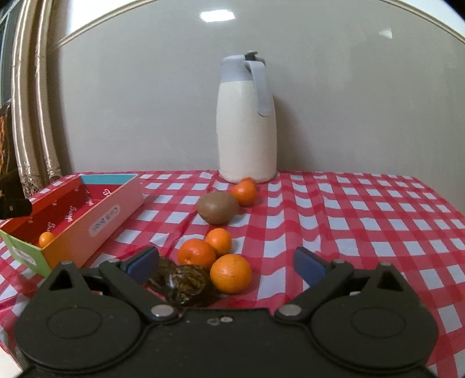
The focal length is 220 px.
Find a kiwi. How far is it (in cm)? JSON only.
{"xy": [217, 208], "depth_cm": 30.0}
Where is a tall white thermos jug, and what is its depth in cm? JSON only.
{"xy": [246, 118], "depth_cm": 39.1}
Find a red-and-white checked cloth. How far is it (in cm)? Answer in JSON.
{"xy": [364, 219], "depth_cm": 29.2}
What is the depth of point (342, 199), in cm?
36.2
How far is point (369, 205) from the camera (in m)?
0.330
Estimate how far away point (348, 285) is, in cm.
7.5
